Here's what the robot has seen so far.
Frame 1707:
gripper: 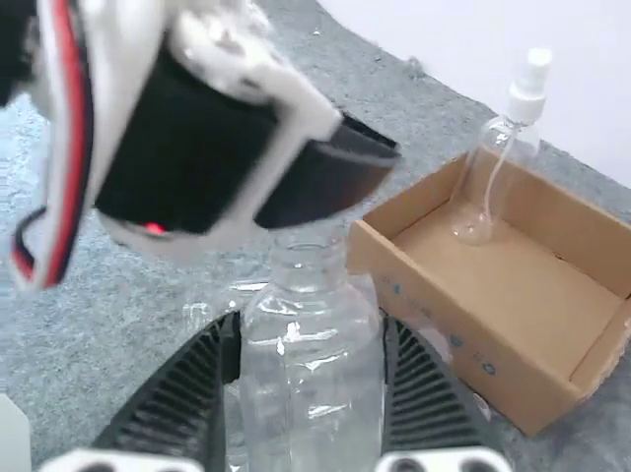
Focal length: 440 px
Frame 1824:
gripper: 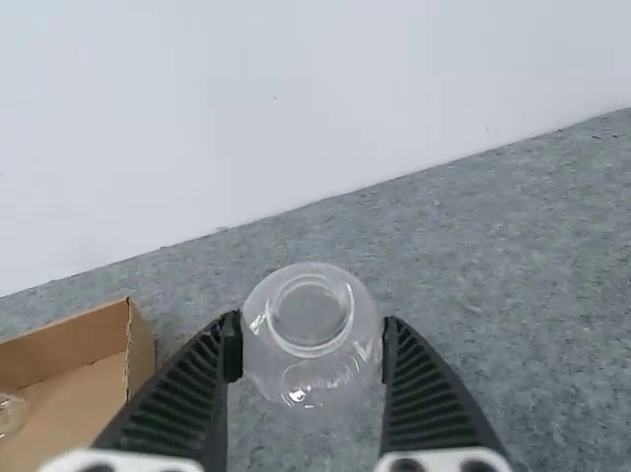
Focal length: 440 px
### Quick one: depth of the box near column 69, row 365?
38.2 cm.

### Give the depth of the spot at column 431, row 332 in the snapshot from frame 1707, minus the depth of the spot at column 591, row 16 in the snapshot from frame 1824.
-22.8 cm.

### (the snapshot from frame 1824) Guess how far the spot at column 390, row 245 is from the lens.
44.3 cm.

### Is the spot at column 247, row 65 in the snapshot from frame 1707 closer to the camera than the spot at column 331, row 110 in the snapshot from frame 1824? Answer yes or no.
Yes.

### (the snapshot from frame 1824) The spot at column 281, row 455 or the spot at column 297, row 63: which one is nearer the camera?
The spot at column 281, row 455.

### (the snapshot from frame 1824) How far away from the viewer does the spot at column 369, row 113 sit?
49.0 cm.

